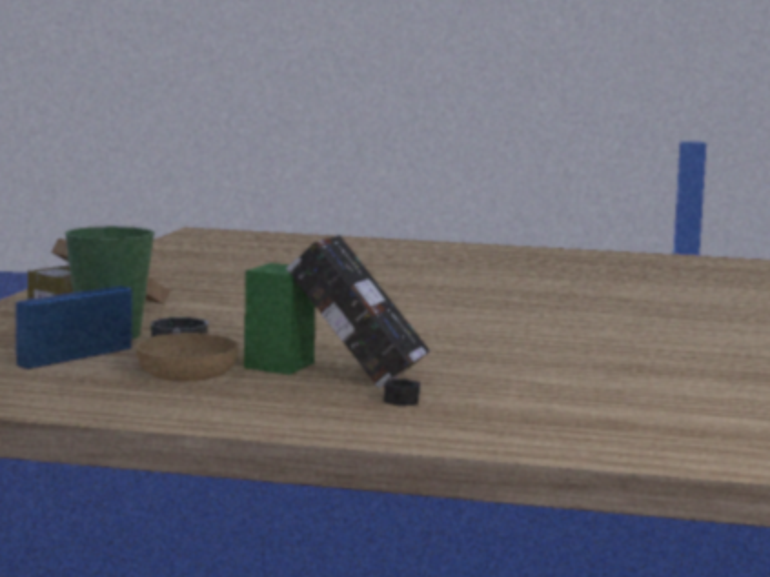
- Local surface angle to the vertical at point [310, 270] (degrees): 0 deg
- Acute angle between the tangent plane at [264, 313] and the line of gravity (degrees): 0 deg
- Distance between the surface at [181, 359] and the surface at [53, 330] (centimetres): 11.9 cm
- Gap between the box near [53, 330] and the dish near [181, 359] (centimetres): 4.5 cm
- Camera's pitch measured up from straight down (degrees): 79 deg
